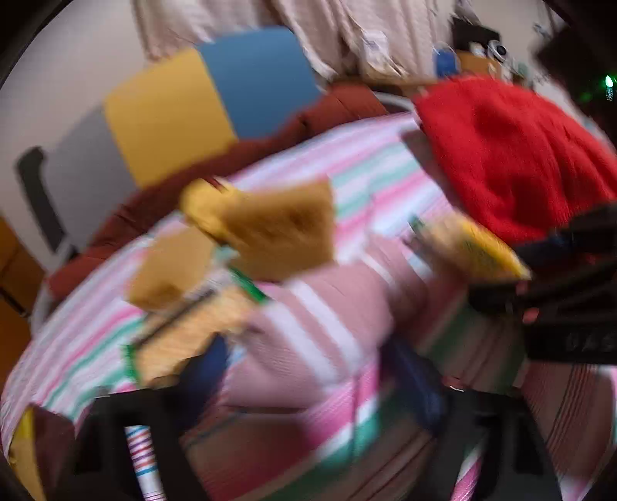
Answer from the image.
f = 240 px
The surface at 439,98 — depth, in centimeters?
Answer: Roughly 21.6 cm.
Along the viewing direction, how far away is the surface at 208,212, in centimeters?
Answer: Roughly 17.8 cm.
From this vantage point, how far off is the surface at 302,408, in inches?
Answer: Roughly 3.9 in.
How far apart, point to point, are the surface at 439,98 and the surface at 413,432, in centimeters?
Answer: Roughly 35.7 cm.
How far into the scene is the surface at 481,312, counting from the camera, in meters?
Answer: Roughly 0.111 m.
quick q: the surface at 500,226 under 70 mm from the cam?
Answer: No.
